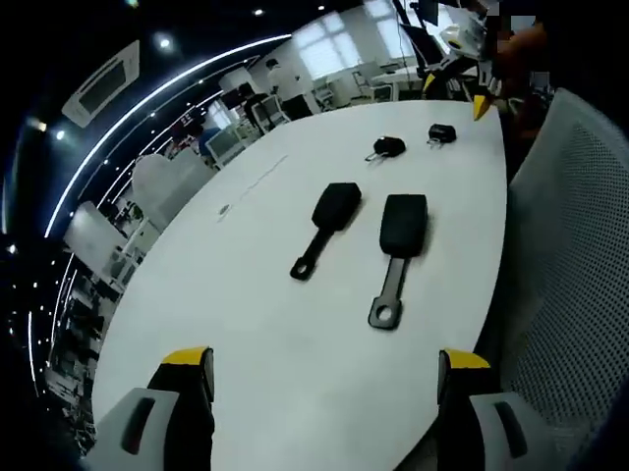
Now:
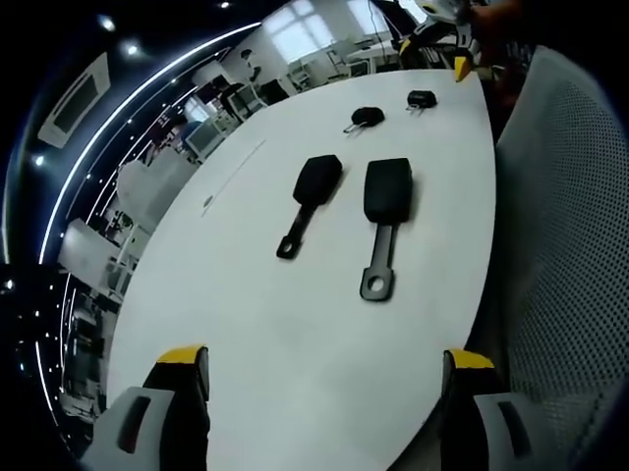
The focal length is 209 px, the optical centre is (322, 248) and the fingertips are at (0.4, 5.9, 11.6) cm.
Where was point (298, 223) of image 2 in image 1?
[314, 246]
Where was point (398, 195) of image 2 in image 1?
[414, 232]
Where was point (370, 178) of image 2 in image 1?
[388, 211]
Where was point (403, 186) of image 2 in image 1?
[419, 223]
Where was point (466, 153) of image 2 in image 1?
[480, 191]
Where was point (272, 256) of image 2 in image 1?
[285, 275]
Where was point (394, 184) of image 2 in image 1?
[411, 221]
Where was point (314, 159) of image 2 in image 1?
[334, 185]
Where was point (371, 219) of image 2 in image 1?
[385, 250]
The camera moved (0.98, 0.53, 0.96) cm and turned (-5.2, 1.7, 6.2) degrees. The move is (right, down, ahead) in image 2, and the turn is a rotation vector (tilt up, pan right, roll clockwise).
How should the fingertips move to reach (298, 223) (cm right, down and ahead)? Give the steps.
Match in image 1: (314, 246)
Lens distortion: small
With the camera's turn undone = (314, 246) rotated by (5.2, -1.7, -6.2) degrees = (307, 228)
Disparity in x = 307 - 298 = 9 px, too small to triangulate
Depth by eye: about 25.3 cm
Right of the camera = (x - centre x) * depth / focal length = (298 - 322) * 25.3 / 209 = -2.9 cm
Down from the camera = (y - centre y) * depth / focal length = (223 - 248) * 25.3 / 209 = -3.0 cm
From the fingertips = (right, down, depth) - fingertips = (-2.9, -3.0, 25.3) - (0.4, 5.9, 11.6) = (-3.3, -8.9, 13.7) cm
If I closed now, would that point be between the fingertips? no
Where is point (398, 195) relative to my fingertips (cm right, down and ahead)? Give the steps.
Match in image 1: (414, 232)
Lens distortion: small
With the camera's turn undone = (414, 232) rotated by (5.2, -1.7, -6.2) degrees = (405, 204)
Disparity in y = 204 - 195 = 9 px, too small to triangulate
Depth by eye: about 18.7 cm
Right of the camera: about 7.3 cm
Down from the camera: about -5.1 cm
From the fingertips = (right, down, depth) - fingertips = (7.3, -5.1, 18.7) - (0.4, 5.9, 11.6) = (6.9, -11.0, 7.1) cm
If I closed now, would that point be between the fingertips? no
